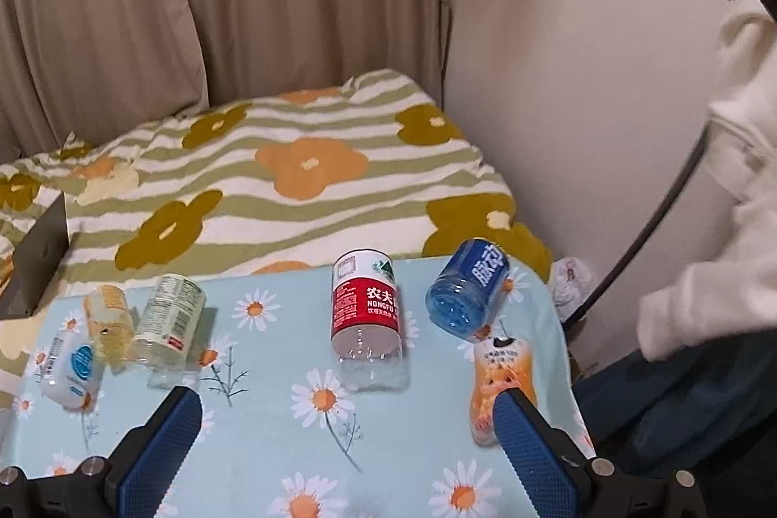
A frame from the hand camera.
Input: Which side of the photo is the white bottle @ [70, 375] on, right or left?
A: left B: right
Output: A
Input: Scanning the image from right to left, is the blue bottle @ [461, 301] passed before the white bottle @ [70, 375]?
A: yes B: no
Output: A
